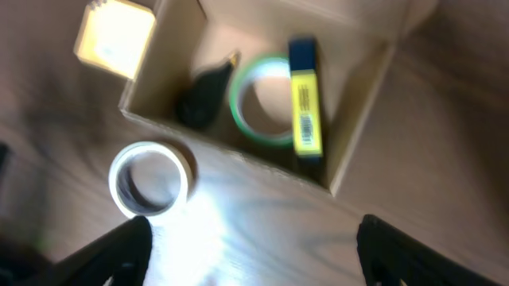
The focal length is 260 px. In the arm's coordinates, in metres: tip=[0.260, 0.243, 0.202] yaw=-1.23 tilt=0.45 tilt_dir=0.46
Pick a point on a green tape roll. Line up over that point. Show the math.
Green tape roll: pixel (266, 68)
Spot straight below the gripper: (263, 174)
Gap right in the picture ≈ 0.003 m
Gap up in the picture ≈ 0.119 m
Picture right, in the arm's axes = (cos(yaw), sin(yaw)) = (cos(-1.23), sin(-1.23)) = (0.334, -0.942)
Picture up, in the arm's axes = (-sin(yaw), cos(yaw)) = (0.942, 0.334)
Move = gap right × picture right + gap up × picture up = 0.003 × (0.334, -0.942) + 0.119 × (0.942, 0.334) = (0.113, 0.037) m
Goal = tip + move = (0.260, 0.243) + (0.113, 0.037) = (0.373, 0.280) m
Distance to move = √(0.113² + 0.037²) = 0.119 m
Lined up to begin with (within 0.02 m)? 0.119 ≥ 0.02, so no
